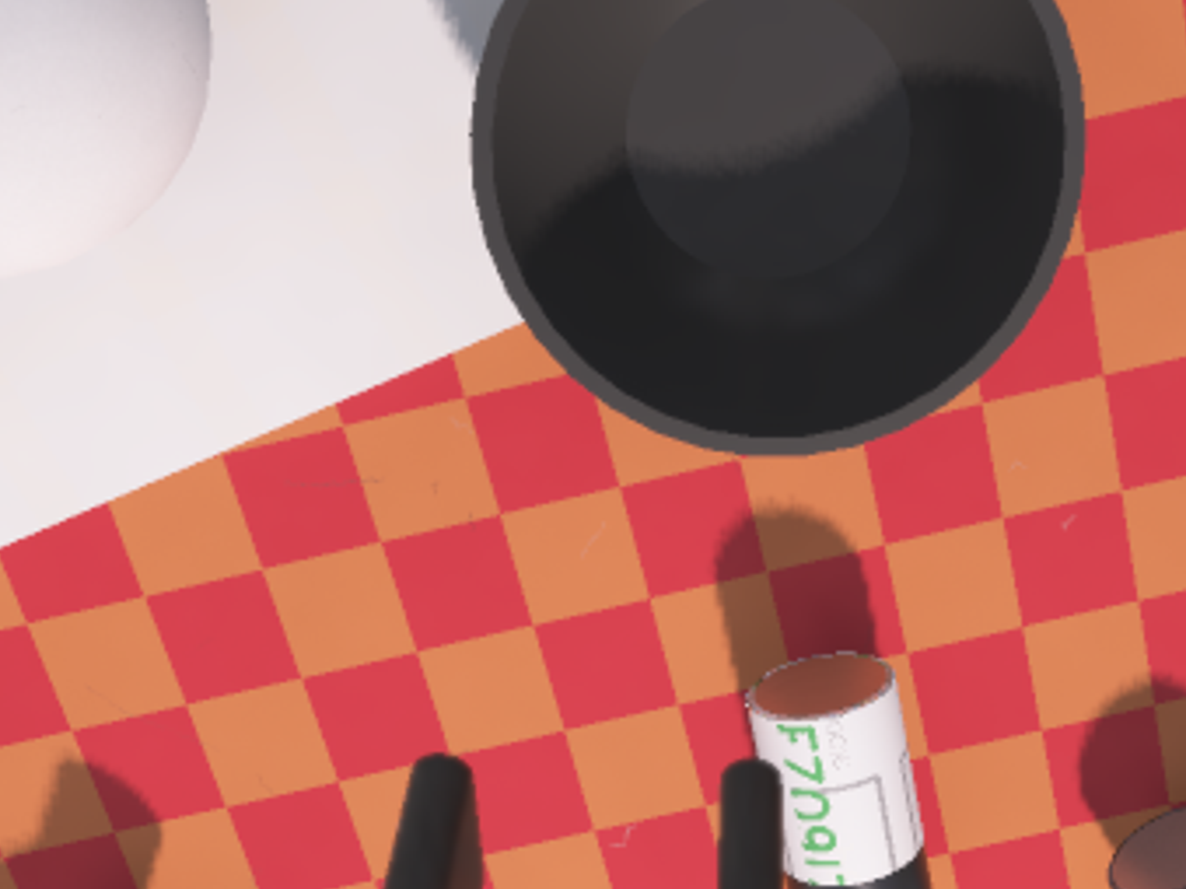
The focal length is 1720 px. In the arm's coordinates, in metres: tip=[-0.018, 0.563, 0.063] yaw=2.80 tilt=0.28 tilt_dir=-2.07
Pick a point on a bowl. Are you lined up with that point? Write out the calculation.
Bowl: pixel (778, 141)
Where the gripper would land: (638, 344)
Error right in the image ≈ 0.022 m
Error up in the image ≈ 0.029 m
Image right, in the arm's axes = (cos(yaw), sin(yaw)) = (cos(2.80), sin(2.80)) = (-0.942, 0.335)
Image up, in the arm's axes = (-sin(yaw), cos(yaw)) = (-0.335, -0.942)
Move = error right · image right + error up · image up = 0.022 · (-0.942, 0.335) + 0.029 · (-0.335, -0.942) = (-0.030, -0.020) m
Goal = tip + move = (-0.018, 0.563) + (-0.030, -0.020) = (-0.048, 0.543) m
Distance to move = √((-0.030)² + (-0.020)²) = 0.036 m
Lined up (within 0.02 m)? 0.036 ≥ 0.02, so no
